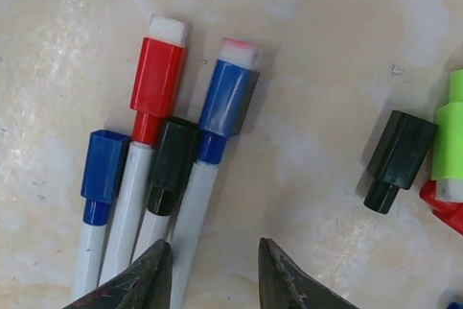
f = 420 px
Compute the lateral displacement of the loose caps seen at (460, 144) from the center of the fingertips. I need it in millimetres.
Just about 76 millimetres to the right.
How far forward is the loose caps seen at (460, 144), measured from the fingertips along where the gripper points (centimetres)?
1.1 centimetres or so.
